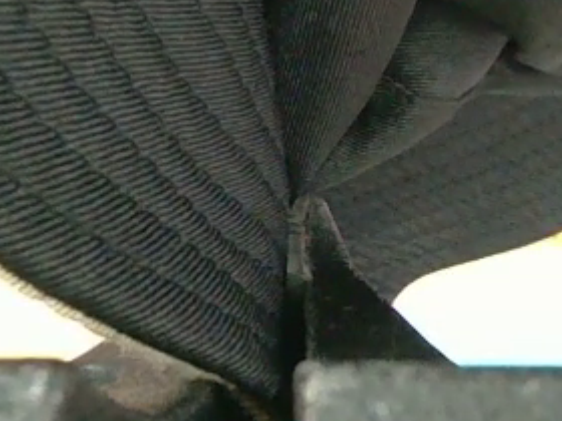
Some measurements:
How much extra depth does the spot at (x=290, y=259) have over the spot at (x=75, y=119)? Use a full sentence.

Relative to the camera, the spot at (x=290, y=259) is deeper than the spot at (x=75, y=119) by 0.031 m.

Depth of the spot at (x=57, y=149) from the viewer? Use a full sentence.

The distance from the camera to the spot at (x=57, y=149) is 0.081 m.

Depth reading at the spot at (x=47, y=337)? Tell me briefly.

The depth at the spot at (x=47, y=337) is 0.517 m.

what depth is the spot at (x=135, y=129) at
Tell me briefly.

The spot at (x=135, y=129) is at a depth of 0.089 m.

